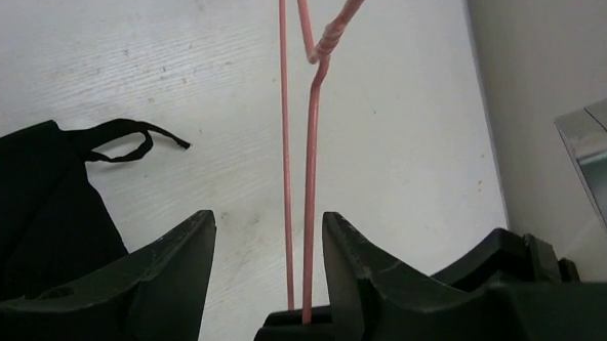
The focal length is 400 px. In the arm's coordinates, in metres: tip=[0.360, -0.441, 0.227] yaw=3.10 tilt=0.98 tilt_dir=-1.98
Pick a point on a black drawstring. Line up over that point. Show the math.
Black drawstring: at (85, 140)
Going straight down, the gripper lands at: (164, 196)
Offset right in the picture ~ -0.061 m
Offset up in the picture ~ 0.042 m
Picture right, in the arm's axes = (cos(yaw), sin(yaw)) = (cos(3.10), sin(3.10)) = (-0.999, 0.042)
Picture up, in the arm's axes = (-sin(yaw), cos(yaw)) = (-0.042, -0.999)
Move = offset right * picture right + offset up * picture up = -0.061 * (-0.999, 0.042) + 0.042 * (-0.042, -0.999) = (0.059, -0.045) m
New position = tip + move = (0.360, -0.441) + (0.059, -0.045) = (0.419, -0.486) m
Length of the move = sqrt(0.059**2 + (-0.045)**2) = 0.074 m
Already lined up (within 0.02 m)? 0.074 >= 0.02, so no
